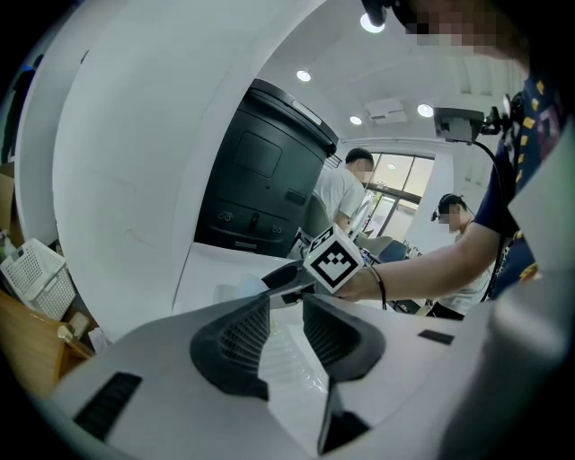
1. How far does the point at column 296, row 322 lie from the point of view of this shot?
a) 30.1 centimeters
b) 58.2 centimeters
a)
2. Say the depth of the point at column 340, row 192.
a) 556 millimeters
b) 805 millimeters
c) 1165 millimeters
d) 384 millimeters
b)
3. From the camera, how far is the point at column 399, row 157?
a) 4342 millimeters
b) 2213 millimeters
a)
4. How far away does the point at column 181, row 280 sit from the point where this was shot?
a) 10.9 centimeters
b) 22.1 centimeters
b)
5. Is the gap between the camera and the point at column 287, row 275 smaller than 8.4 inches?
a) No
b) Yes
a)
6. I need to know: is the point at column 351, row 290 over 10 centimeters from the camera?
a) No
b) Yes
b)
